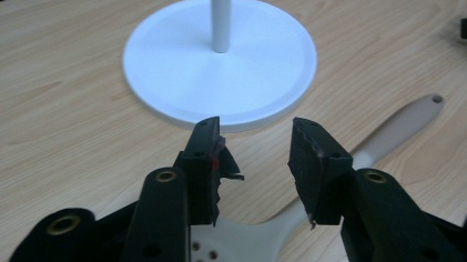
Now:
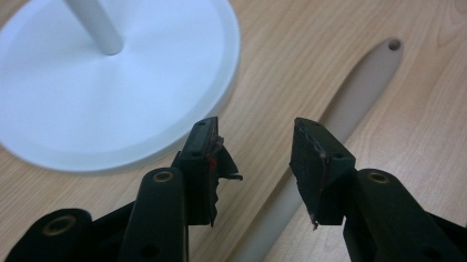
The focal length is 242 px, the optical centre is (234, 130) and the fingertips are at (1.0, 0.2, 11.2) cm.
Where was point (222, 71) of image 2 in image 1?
[299, 84]
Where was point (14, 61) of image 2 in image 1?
[151, 39]
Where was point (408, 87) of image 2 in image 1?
[444, 133]
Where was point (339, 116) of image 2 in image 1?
[382, 139]
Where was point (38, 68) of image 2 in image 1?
[165, 47]
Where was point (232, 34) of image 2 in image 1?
[311, 61]
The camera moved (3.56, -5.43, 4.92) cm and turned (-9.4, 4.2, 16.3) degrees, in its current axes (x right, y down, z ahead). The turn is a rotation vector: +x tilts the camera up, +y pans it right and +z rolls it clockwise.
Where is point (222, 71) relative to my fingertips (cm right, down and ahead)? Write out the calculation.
In image 1: (299, 84)
Lens distortion: small
With the camera's turn undone = (299, 84) rotated by (9.4, -4.2, -16.3) degrees = (262, 28)
Disparity in y = 28 - 71 = -43 px
Pixels from centre = 28 - 130 = -102 px
Depth = (focal length × move down - pixels from centre × move ahead) / disparity = (242 × (-5.43) - (-102) × 4.92) / (-43) = (-1314.06 - (-501.84)) / (-43) = -812.22 / (-43) = 18.9 cm
Right of the camera = (x - centre x) × depth / focal length = (222 - 234) × 18.9 / 242 = -0.9 cm
Down from the camera = (y - centre y) × depth / focal length = (71 - 130) × 18.9 / 242 = -4.6 cm
Offset = (right, down, depth) - fingertips = (-0.9, -4.6, 18.9) - (1.0, 0.2, 11.2) = (-1.9, -4.8, 7.7) cm
Between the fingers? no
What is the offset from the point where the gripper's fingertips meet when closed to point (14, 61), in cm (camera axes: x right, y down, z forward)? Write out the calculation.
In image 1: (151, 39)
Lens distortion: small
With the camera's turn undone = (151, 39) rotated by (9.4, -4.2, -16.3) degrees = (93, 20)
Disparity in x = 93 - 14 = 79 px
Pixels from centre = 93 - 234 = -141 px
Depth = (focal length × move right - pixels from centre × move ahead) / disparity = (242 × 3.56 - (-141) × 4.92) / 79 = (861.52 - (-693.72)) / 79 = 1555.24 / 79 = 19.7 cm
Right of the camera ≈ -18.1 cm
Down from the camera ≈ -5.6 cm
Offset = (right, down, depth) - fingertips = (-18.1, -5.6, 19.7) - (1.0, 0.2, 11.2) = (-19.1, -5.8, 8.5) cm
Between the fingers? no
